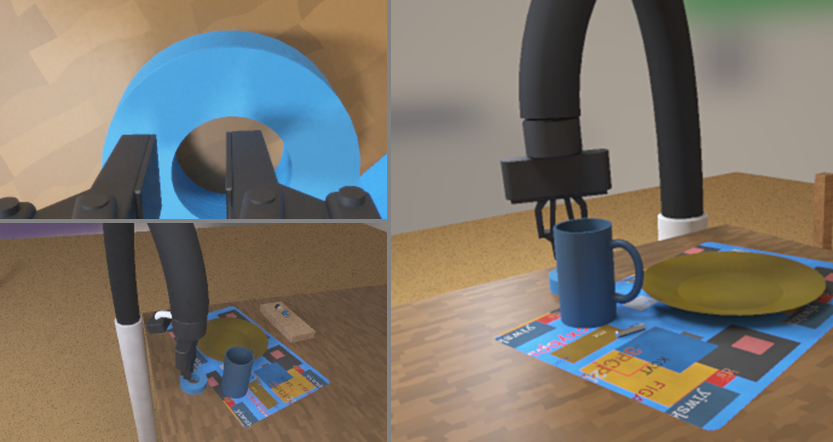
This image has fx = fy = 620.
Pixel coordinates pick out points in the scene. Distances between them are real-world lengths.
dist the spot at pixel (43, 24) to the spot at pixel (24, 29): 5 mm
the spot at pixel (24, 29) depth from viewpoint: 172 mm
the spot at pixel (9, 32) range from camera: 173 mm
the spot at pixel (291, 106) / the spot at pixel (9, 32) distance: 79 mm
the spot at pixel (43, 24) z-depth: 172 mm
the spot at pixel (291, 106) camera distance: 158 mm
